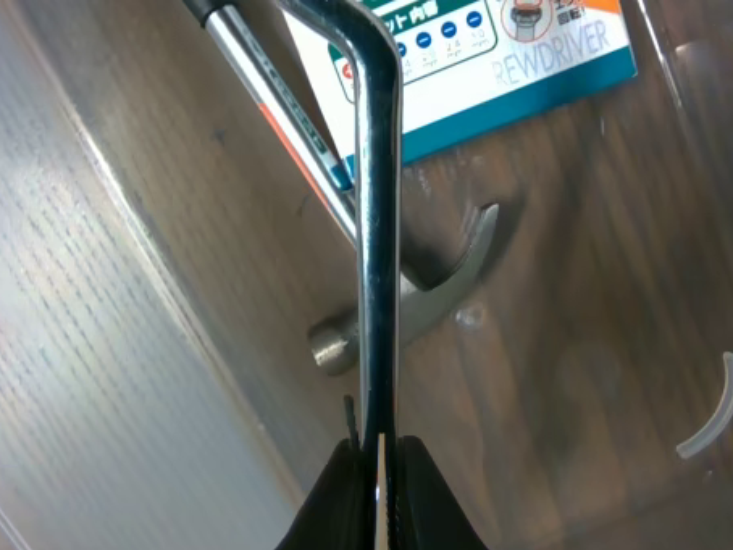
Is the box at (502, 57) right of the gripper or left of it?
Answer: right
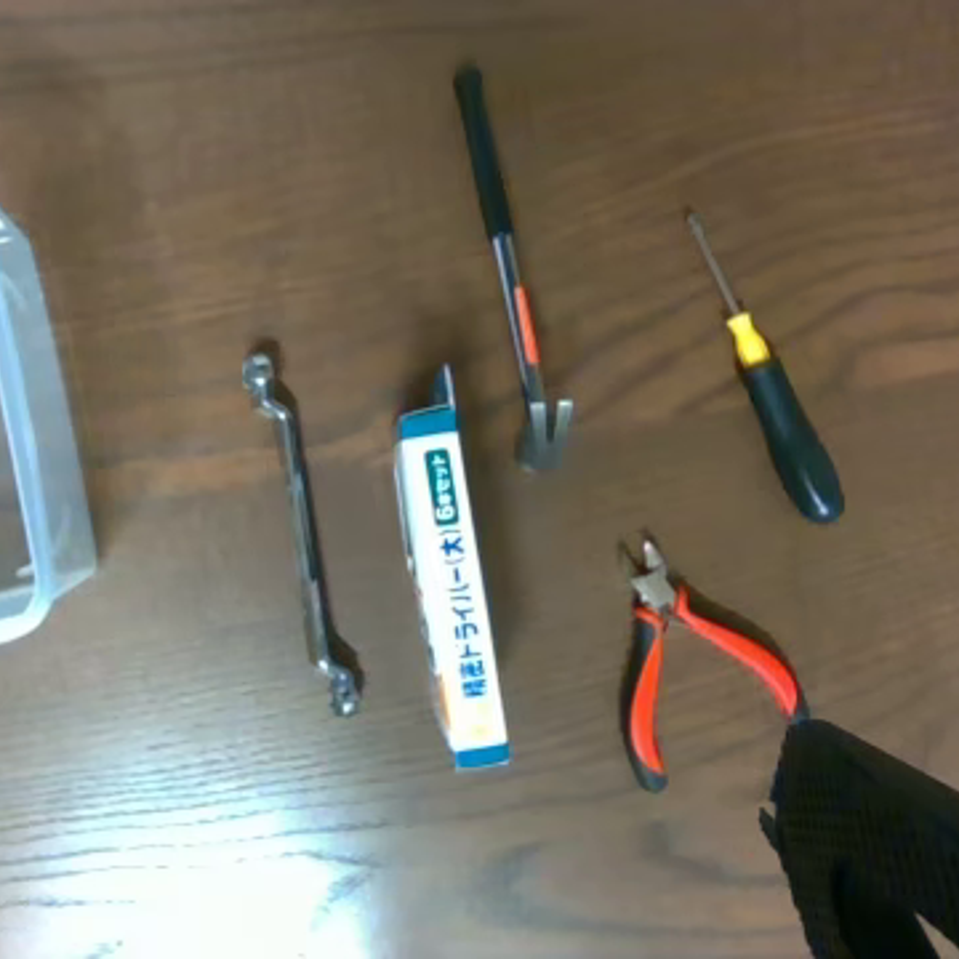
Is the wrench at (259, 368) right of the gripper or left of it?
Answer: left
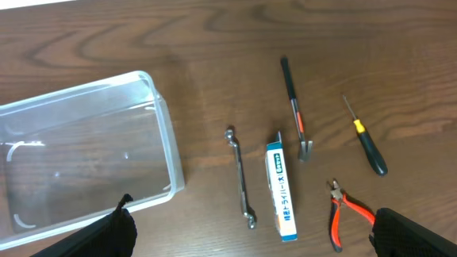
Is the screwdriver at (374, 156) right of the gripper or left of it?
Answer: right
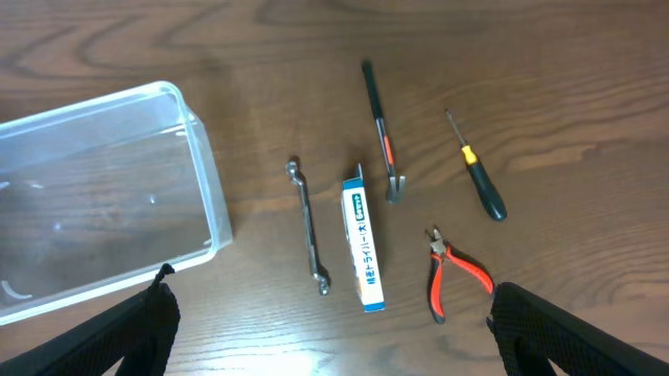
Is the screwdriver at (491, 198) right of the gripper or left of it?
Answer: right
